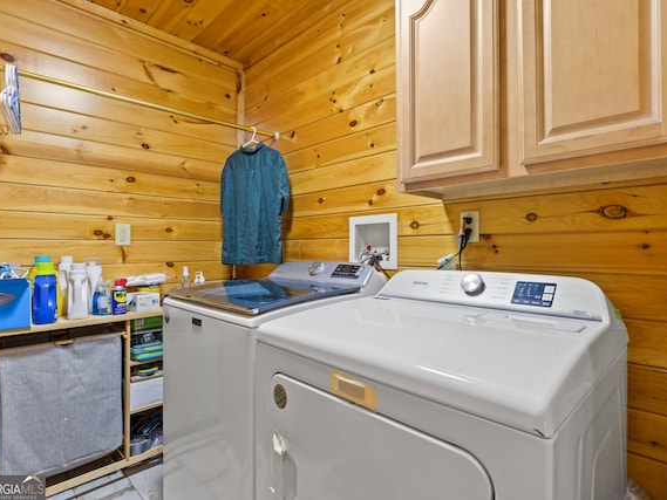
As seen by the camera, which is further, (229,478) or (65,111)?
(65,111)

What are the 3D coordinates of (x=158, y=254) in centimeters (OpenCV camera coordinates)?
(-108, 3, 232)

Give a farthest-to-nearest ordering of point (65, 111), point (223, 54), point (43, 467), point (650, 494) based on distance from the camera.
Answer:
point (223, 54) → point (65, 111) → point (43, 467) → point (650, 494)

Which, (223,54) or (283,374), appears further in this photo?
(223,54)

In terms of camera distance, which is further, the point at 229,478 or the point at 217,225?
the point at 217,225

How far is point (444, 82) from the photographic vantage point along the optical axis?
44.2 inches

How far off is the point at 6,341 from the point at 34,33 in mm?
1530

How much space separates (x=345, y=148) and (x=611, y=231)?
48.5 inches

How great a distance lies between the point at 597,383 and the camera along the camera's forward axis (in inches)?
27.2

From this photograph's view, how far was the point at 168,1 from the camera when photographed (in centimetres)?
202

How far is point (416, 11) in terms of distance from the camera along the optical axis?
120 centimetres

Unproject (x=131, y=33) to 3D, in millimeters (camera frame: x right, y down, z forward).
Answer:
(-1194, -1288, 2217)

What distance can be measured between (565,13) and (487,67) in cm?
21

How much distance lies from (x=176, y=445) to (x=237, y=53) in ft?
7.85

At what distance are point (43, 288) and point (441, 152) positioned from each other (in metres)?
1.80

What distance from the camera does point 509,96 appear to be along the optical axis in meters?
0.99

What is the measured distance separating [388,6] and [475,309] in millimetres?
1463

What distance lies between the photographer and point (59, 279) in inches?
75.5

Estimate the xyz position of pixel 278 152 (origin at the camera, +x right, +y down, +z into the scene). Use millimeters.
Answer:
(-319, -569, 2153)

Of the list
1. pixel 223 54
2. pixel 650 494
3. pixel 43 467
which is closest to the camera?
pixel 650 494

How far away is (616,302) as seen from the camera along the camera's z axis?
1088 mm

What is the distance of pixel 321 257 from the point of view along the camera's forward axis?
6.71 feet

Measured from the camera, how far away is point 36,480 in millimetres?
1672
